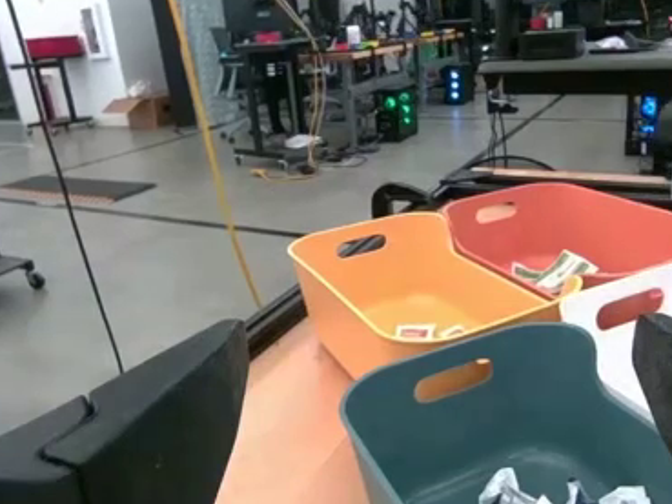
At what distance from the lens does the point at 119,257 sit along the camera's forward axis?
8.349 ft

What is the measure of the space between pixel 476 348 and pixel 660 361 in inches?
8.87

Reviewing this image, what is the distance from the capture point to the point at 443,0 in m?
4.42

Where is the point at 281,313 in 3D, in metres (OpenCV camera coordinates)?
(-0.049, 0.057, 0.551)

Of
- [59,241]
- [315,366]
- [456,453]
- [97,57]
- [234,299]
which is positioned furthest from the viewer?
[97,57]

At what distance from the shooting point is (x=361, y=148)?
152.61 inches

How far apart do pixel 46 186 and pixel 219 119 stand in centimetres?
115.4

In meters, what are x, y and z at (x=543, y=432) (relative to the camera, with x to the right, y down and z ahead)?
(0.120, 0.104, 0.333)

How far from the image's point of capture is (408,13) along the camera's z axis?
4.34 metres

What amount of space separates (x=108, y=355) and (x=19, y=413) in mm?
294

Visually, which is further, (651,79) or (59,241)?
(59,241)

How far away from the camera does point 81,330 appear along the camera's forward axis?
205.4cm

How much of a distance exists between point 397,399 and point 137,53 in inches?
205.06

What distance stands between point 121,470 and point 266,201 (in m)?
2.94

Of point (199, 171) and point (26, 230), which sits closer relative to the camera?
point (26, 230)

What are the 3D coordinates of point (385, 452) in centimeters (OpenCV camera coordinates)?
(2.6, 10.5, 31.0)

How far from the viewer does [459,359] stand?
313 millimetres

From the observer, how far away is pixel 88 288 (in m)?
2.37

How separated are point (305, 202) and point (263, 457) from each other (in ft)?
8.34

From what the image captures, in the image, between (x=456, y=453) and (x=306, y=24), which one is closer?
(x=456, y=453)

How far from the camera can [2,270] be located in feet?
7.67

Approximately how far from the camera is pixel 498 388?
327 millimetres

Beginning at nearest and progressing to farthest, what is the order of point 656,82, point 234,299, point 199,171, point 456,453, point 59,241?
point 456,453 → point 656,82 → point 234,299 → point 59,241 → point 199,171
